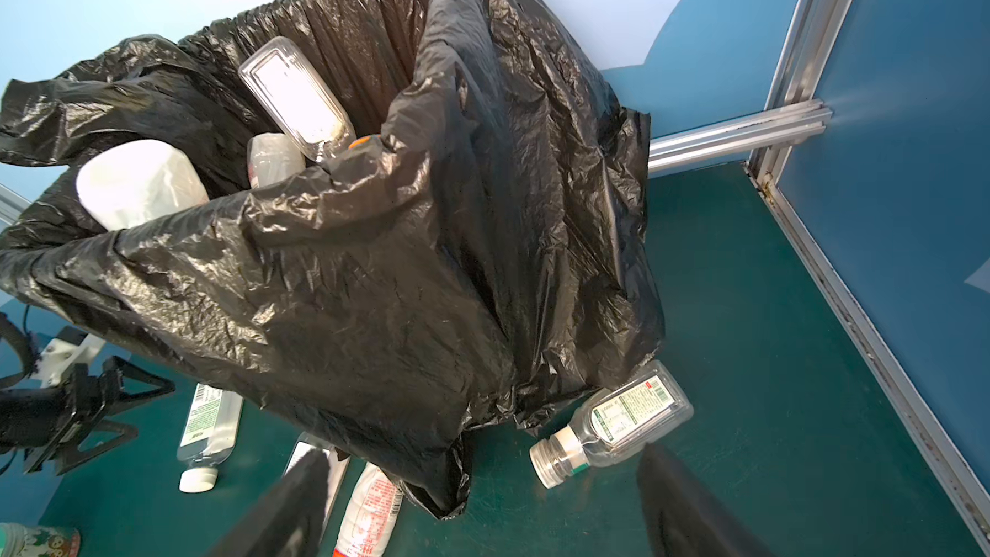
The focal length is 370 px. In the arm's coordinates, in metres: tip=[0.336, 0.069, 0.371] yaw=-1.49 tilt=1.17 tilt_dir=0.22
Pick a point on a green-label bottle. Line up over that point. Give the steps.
Green-label bottle: at (622, 415)
Going straight down, the gripper lands at: (578, 551)
Offset right in the image ≈ 0.065 m
Offset up in the image ≈ 0.097 m
Image right, in the arm's axes = (cos(yaw), sin(yaw)) = (cos(-1.49), sin(-1.49)) = (0.081, -0.997)
Image up, in the arm's axes = (-sin(yaw), cos(yaw)) = (0.997, 0.081)
Move = offset right * image right + offset up * image up = 0.065 * (0.081, -0.997) + 0.097 * (0.997, 0.081) = (0.102, -0.057) m
Goal = tip + move = (0.336, 0.069) + (0.102, -0.057) = (0.438, 0.012) m
Length of the move = sqrt(0.102^2 + (-0.057)^2) = 0.117 m
Already lined up (within 0.02 m)? 0.117 >= 0.02, so no
